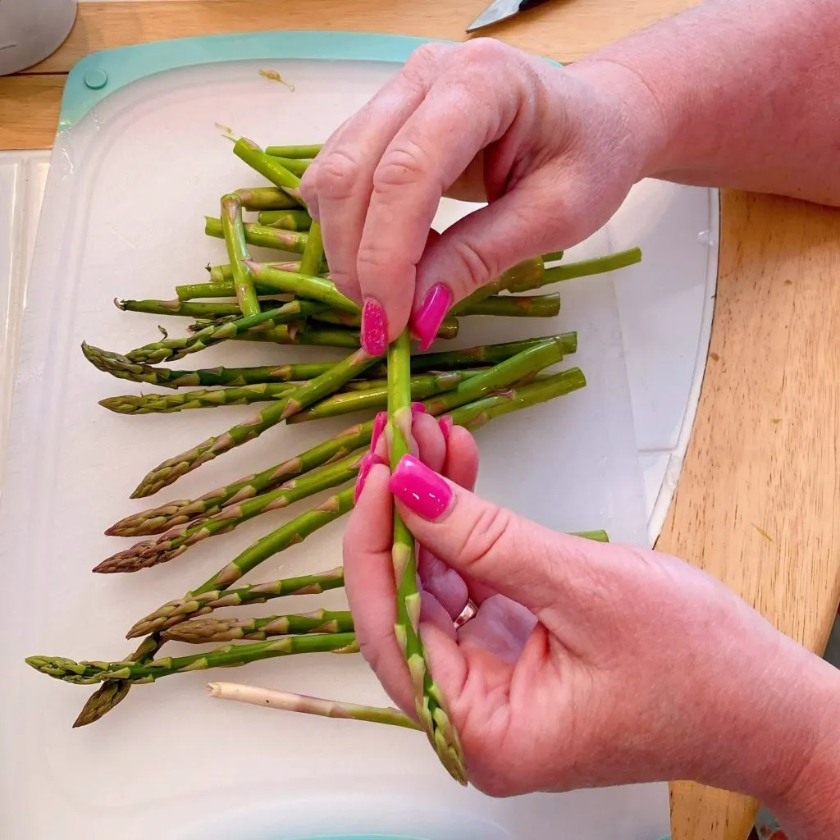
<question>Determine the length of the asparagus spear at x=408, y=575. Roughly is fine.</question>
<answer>About 16 cm, I think.</answer>
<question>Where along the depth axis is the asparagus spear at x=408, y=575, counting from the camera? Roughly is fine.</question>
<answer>Depth: 42 cm.</answer>
